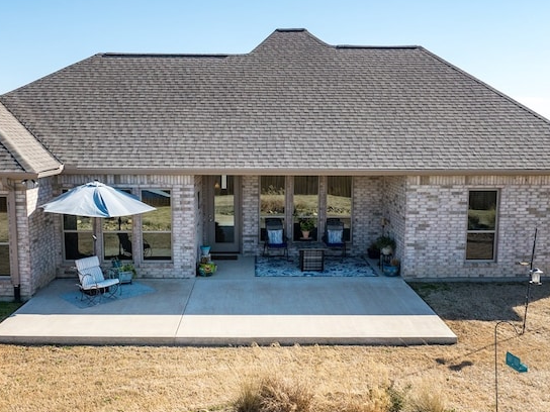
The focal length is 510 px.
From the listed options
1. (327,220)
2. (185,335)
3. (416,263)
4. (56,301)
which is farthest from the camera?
(327,220)

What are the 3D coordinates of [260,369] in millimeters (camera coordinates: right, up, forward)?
(-202, -2232, 6972)

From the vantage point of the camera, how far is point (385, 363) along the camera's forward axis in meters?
8.30

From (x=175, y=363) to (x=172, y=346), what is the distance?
72cm

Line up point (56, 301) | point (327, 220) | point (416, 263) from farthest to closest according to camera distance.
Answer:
point (327, 220) > point (416, 263) > point (56, 301)

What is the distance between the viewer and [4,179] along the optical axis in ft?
34.3

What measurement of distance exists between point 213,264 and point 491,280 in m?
7.05

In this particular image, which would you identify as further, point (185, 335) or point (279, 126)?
point (279, 126)

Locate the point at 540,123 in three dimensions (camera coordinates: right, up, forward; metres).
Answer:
(7.29, 2.27, 14.26)

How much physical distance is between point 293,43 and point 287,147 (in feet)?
18.7

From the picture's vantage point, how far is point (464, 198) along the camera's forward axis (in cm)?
1268

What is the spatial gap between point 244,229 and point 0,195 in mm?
6547

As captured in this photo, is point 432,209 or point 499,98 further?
point 499,98

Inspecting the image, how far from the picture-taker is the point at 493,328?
9743mm

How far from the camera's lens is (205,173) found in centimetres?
1216

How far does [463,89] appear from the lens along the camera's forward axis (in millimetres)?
15689

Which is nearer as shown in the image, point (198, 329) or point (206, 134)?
point (198, 329)

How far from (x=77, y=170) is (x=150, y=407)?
7089 mm

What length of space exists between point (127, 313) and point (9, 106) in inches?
306

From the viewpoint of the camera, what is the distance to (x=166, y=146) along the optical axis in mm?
12847

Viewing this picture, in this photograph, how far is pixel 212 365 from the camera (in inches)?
320

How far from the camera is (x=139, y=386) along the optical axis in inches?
289

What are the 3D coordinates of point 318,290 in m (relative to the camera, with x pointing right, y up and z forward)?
(1.01, -1.95, 11.83)
